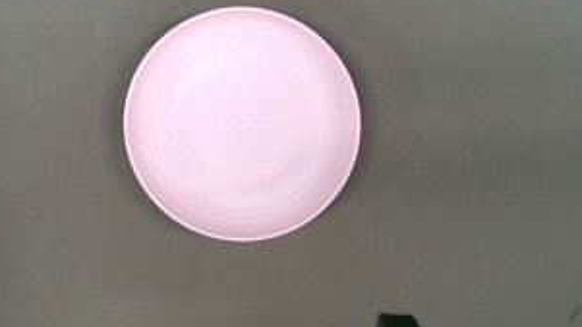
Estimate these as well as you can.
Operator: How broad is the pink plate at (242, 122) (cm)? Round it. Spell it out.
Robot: twenty centimetres
